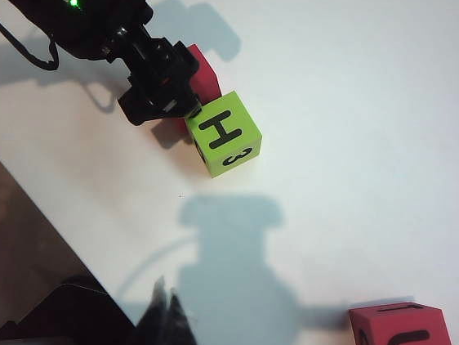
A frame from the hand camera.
To crop this photo so the lime-green block at (225, 134) stays in but the red block at (405, 329) is cut off, which side should I trim from, right or left? Answer: right
To line the red block at (405, 329) up horizontally with the lime-green block at (225, 134) in the image, which way should it slide, left or right? Answer: left
Using the usual image convention with the origin at the top-left corner, which has a smaller row index: the red block at (405, 329) or the lime-green block at (225, 134)? Answer: the lime-green block
If y counts upward from the bottom of the image, does min(y of the lime-green block at (225, 134), y of the red block at (405, 329)) equal the y of the lime-green block at (225, 134)? Answer: no
